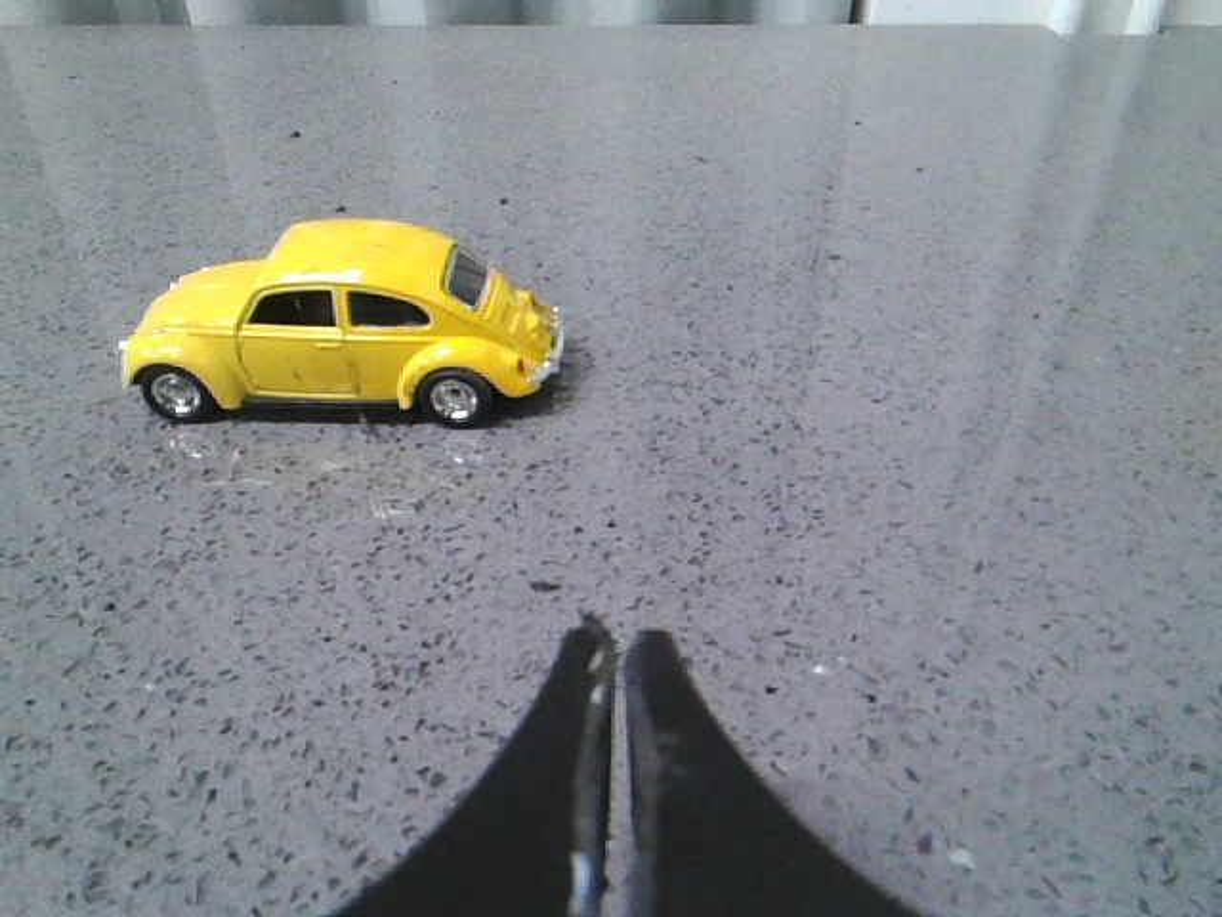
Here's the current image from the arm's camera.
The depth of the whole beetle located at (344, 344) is 23 cm.
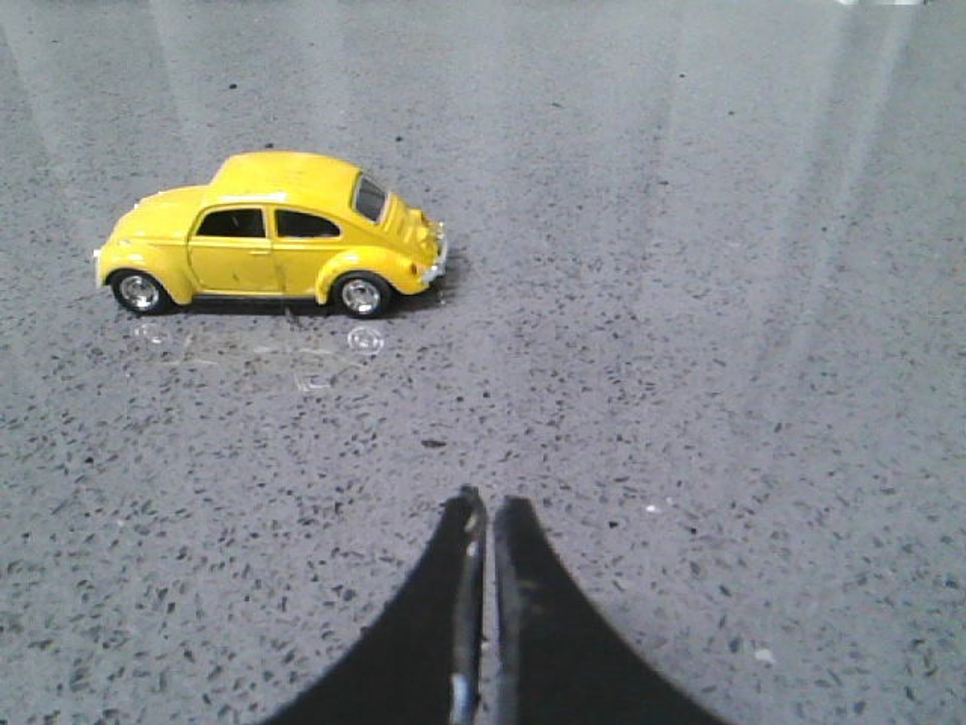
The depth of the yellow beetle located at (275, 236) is 22 cm.
